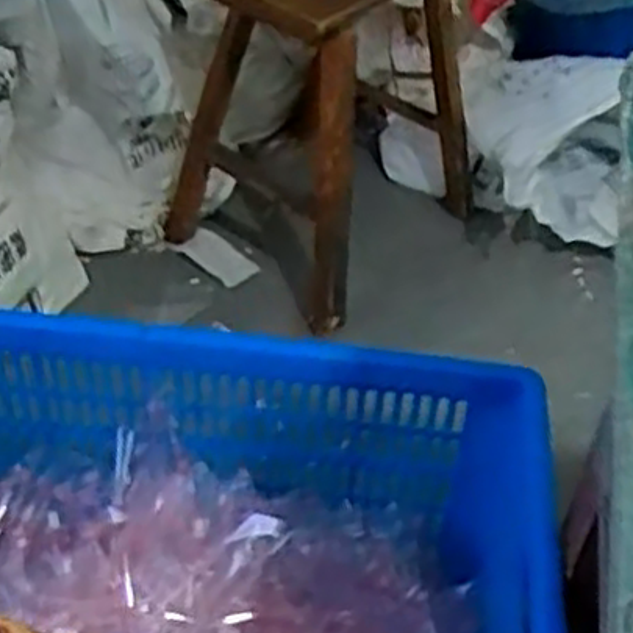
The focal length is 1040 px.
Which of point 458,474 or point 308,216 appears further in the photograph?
point 308,216

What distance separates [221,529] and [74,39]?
725 mm

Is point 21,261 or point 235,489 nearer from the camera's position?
point 235,489

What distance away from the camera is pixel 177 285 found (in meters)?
1.570

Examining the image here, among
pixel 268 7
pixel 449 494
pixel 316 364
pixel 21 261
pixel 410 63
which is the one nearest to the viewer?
pixel 316 364

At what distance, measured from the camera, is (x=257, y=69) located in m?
1.666

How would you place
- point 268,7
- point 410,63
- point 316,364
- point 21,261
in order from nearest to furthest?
1. point 316,364
2. point 268,7
3. point 21,261
4. point 410,63

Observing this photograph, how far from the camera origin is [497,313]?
1.560m

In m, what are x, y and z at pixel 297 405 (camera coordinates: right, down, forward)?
(-0.018, 0.087, 1.036)

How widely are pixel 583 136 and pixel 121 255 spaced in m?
0.728

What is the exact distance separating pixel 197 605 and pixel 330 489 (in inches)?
8.35

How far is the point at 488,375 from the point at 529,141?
744 millimetres

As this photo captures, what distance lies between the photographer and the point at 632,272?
495mm

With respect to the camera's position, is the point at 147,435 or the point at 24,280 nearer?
the point at 147,435

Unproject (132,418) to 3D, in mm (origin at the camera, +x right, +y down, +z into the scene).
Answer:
(-181, 99, 1048)

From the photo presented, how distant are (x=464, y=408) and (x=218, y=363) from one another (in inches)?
9.41

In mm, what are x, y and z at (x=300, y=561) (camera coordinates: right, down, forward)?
(-14, 230, 1001)

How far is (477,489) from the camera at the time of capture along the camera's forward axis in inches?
41.40

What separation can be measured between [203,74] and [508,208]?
52.1cm

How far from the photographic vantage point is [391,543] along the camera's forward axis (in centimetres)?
111.8

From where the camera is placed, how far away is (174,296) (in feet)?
5.110

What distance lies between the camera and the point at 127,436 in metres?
1.056

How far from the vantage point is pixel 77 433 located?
107.4cm
